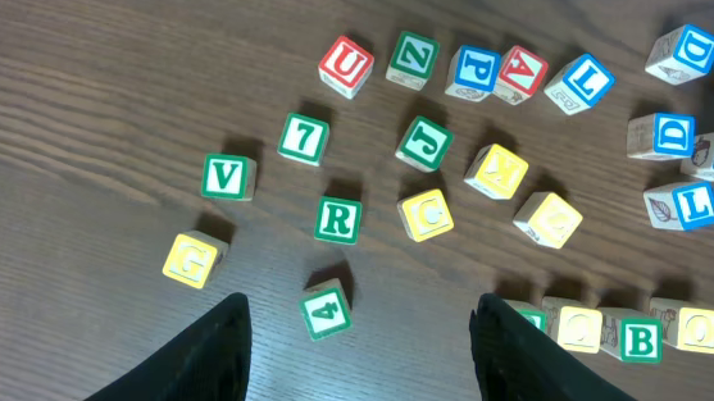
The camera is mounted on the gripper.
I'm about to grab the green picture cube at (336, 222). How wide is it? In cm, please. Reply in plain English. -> The green picture cube at (336, 222) is roughly 3.0cm across.
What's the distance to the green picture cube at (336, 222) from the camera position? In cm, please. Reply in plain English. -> The depth of the green picture cube at (336, 222) is 28.9cm.
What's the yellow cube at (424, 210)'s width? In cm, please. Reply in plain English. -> The yellow cube at (424, 210) measures 3.1cm across.
